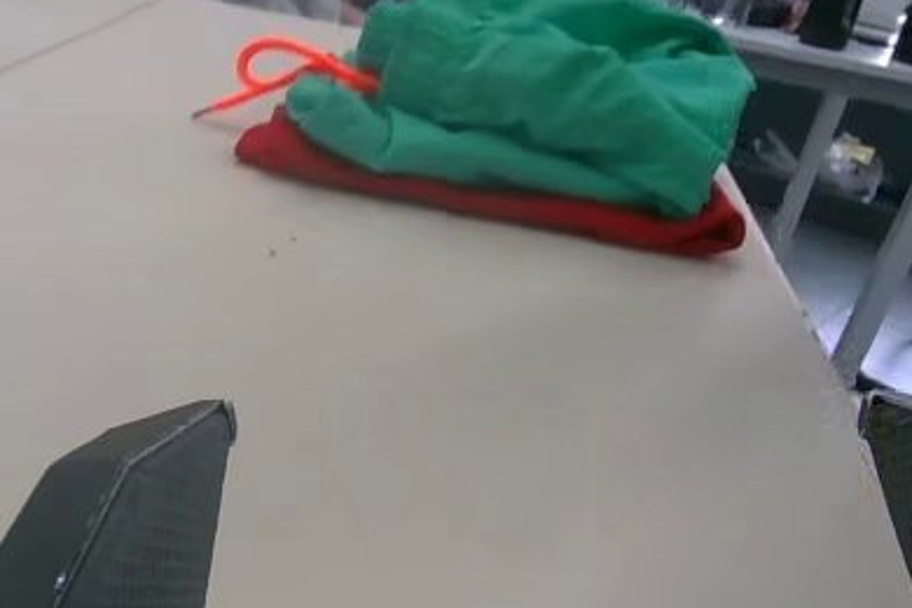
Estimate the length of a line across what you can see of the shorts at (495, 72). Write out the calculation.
Real size ≈ 18.2 cm
Endpoints: (352, 51), (743, 110)
Apparent size = √((743 − 352)² + (110 − 51)²) = 395 px
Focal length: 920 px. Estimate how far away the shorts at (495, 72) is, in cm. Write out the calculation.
Depth = focal length × real size / apparent size = 920 × 18.2 / 395 = 42.4 cm
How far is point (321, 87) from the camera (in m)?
0.401
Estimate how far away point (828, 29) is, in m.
1.152
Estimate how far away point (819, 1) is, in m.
1.144
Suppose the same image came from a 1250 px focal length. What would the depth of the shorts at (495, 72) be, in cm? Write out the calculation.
Depth = focal length × real size / apparent size = 1250 × 18.2 / 395 = 57.6 cm
